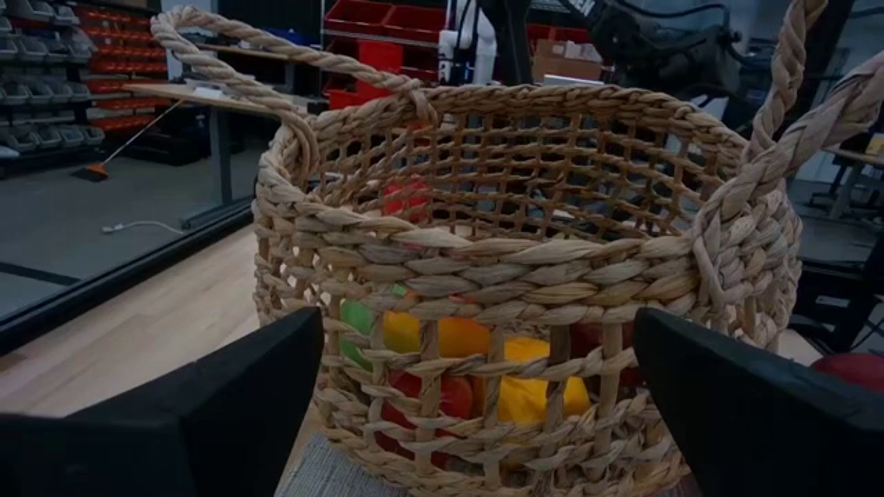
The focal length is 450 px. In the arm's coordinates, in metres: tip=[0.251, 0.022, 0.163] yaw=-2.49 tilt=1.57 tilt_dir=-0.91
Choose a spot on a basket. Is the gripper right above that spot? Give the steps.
Basket: at (525, 276)
Going straight down, the gripper lands: below the image
Offset right in the image ≈ 0.016 m
Offset up in the image ≈ 0.036 m
Image right, in the arm's axes = (cos(yaw), sin(yaw)) = (cos(-2.49), sin(-2.49)) = (-0.795, -0.606)
Image up, in the arm's axes = (-sin(yaw), cos(yaw)) = (0.606, -0.795)
Move = offset right × image right + offset up × image up = 0.016 × (-0.795, -0.606) + 0.036 × (0.606, -0.795) = (0.009, -0.038) m
Target = tip + move = (0.251, 0.022) + (0.009, -0.038) = (0.260, -0.016) m
Distance to move = √(0.009² + (-0.038)²) = 0.039 m
Lined up (within 0.02 m)? 0.039 ≥ 0.02, so no
